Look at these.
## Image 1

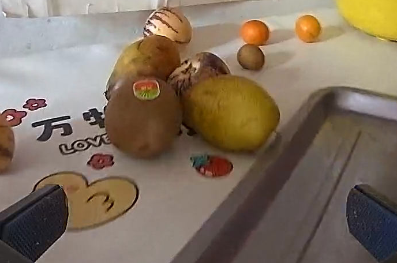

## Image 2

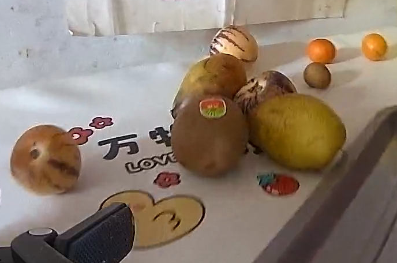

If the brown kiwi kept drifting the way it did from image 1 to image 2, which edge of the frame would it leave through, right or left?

right

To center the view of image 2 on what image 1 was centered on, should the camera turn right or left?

right

